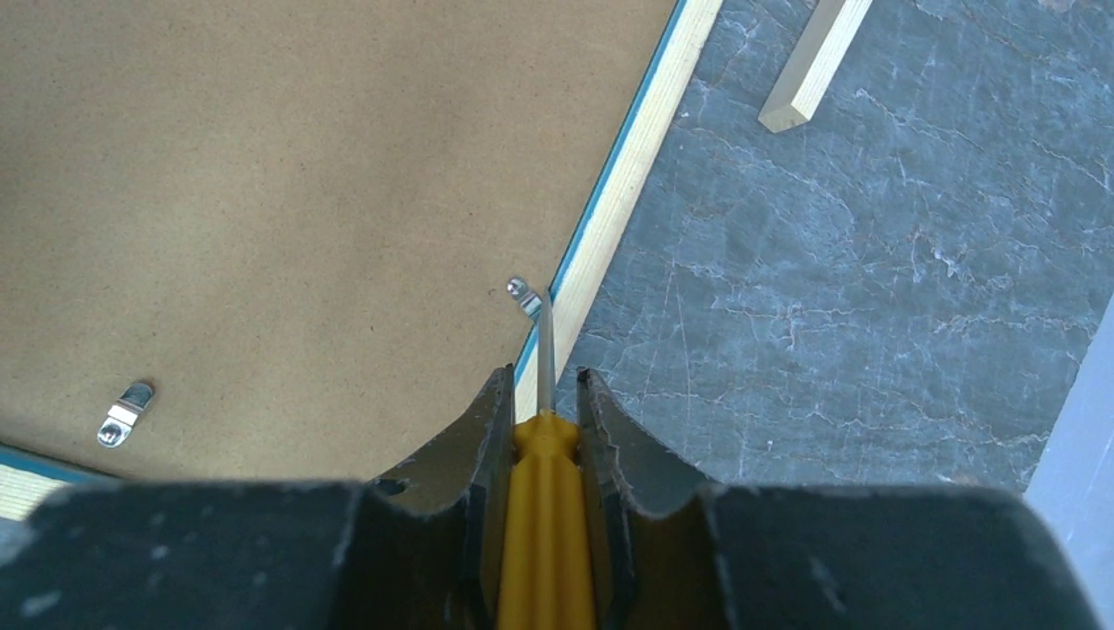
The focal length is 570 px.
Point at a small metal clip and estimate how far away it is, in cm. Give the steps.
Location: (129, 407)
Endpoints: (104, 445), (144, 383)
Size in pixels = √((144 - 104)² + (445 - 383)²) = 74 px
True size ≈ 2.3 cm
Distance from the camera = focal length · true size / size in pixels = 570 · 2.3 / 74 = 17.7 cm
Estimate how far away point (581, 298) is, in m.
0.225
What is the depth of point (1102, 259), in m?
0.343
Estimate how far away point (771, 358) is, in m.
0.272
